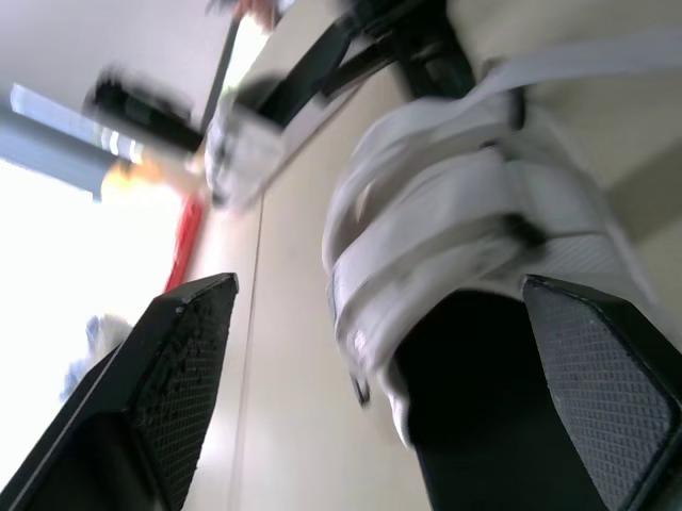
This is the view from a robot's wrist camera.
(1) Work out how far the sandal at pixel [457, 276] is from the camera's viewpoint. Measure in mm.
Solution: About 108 millimeters.
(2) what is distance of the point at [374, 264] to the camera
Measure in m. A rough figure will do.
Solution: About 0.12 meters.
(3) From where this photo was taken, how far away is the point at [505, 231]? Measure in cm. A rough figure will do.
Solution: About 11 centimeters.
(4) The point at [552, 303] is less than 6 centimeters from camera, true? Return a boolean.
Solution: False
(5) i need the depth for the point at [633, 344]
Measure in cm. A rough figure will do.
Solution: About 6 centimeters.
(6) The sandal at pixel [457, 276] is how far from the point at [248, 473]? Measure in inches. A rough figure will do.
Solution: About 8 inches.
